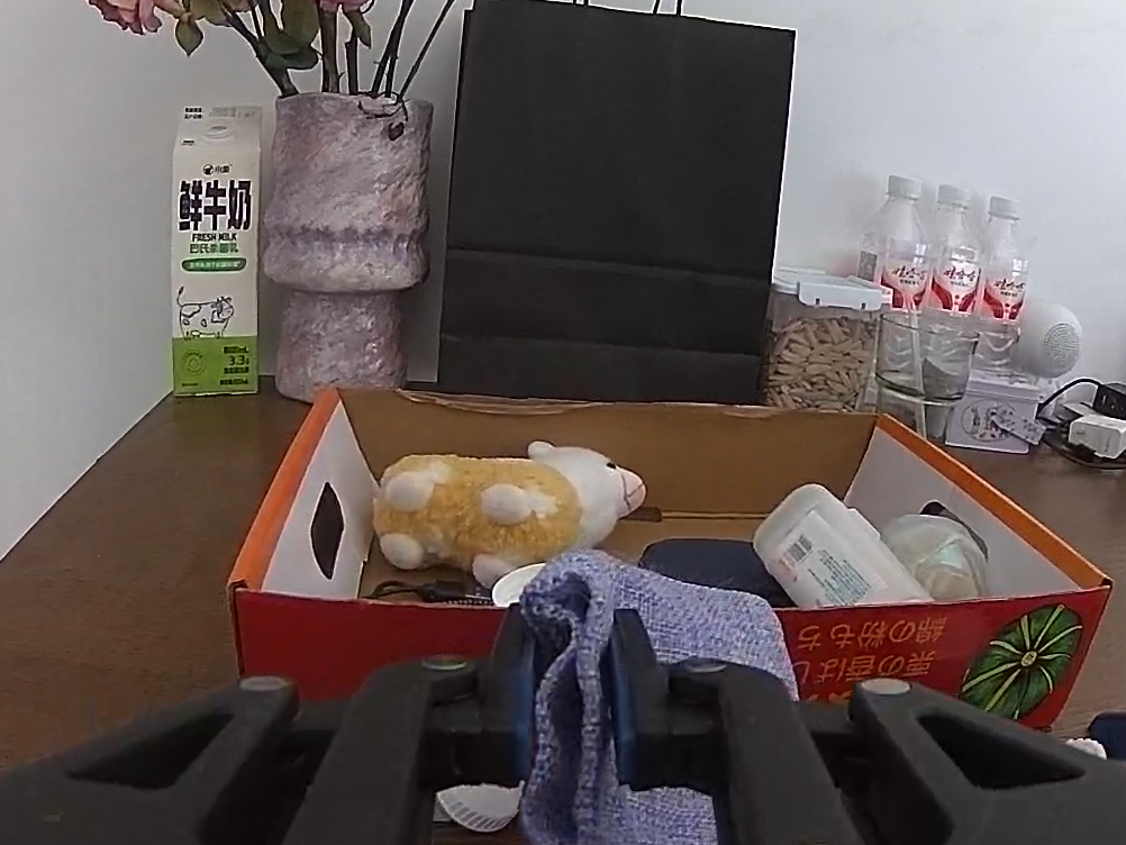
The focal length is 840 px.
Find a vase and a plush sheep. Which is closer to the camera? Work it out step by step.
Vase: at (347, 162), depth ≈ 57.8 cm
Plush sheep: at (491, 517), depth ≈ 37.2 cm
Depths: 37.2 < 57.8
Closer: plush sheep
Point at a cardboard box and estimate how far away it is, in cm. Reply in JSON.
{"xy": [716, 471], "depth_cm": 49.3}
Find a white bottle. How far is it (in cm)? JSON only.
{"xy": [897, 253], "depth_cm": 73.0}
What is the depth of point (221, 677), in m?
0.306
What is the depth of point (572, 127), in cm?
60.9
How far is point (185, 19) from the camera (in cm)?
48.5
